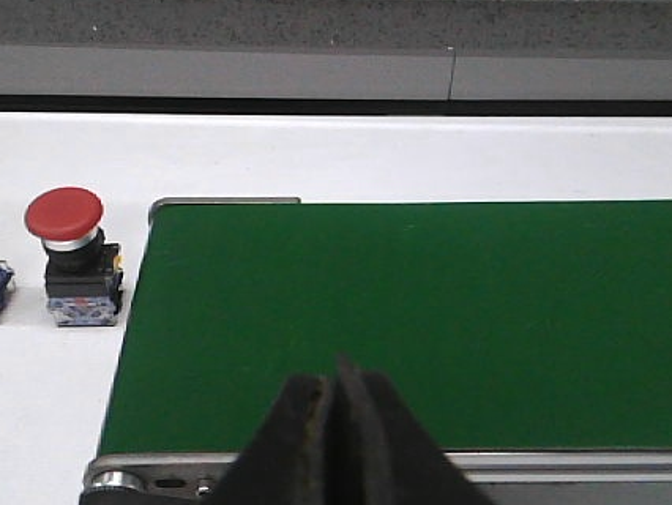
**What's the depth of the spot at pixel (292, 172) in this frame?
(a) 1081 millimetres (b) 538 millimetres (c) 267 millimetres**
b

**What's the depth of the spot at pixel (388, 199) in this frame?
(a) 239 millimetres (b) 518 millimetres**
b

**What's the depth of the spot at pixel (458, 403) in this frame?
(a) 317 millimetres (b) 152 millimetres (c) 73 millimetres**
a

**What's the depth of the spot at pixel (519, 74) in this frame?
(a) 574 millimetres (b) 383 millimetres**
a

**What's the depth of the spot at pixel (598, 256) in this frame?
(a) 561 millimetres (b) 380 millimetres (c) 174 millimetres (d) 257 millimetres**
b

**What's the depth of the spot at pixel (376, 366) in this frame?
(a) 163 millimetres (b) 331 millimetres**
b

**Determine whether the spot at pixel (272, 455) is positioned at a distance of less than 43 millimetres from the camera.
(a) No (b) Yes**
a

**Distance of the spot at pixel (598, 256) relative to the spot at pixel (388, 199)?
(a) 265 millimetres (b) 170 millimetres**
b

